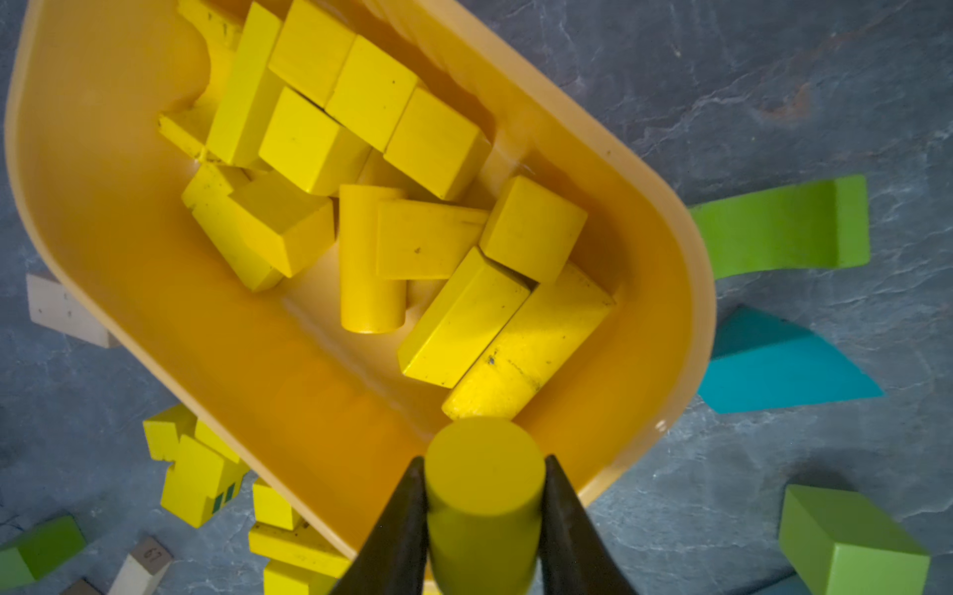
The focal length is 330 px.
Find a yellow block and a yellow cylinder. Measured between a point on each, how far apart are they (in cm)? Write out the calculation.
Yellow block: pixel (481, 296), depth ~ 14.3 cm
Yellow cylinder: pixel (484, 467), depth ~ 8.3 cm
Gap across the image ~ 3.8 cm
Depth gap = 14.3 - 8.3 = 6.0 cm
Distance = sqrt(gap across the image**2 + depth gap**2) = sqrt(3.8**2 + 6.0**2) = 7.1 cm
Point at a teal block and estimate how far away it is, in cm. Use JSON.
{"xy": [776, 366], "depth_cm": 12.3}
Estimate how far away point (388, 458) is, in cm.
16.0
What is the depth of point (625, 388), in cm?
11.7
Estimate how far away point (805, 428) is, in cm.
15.0
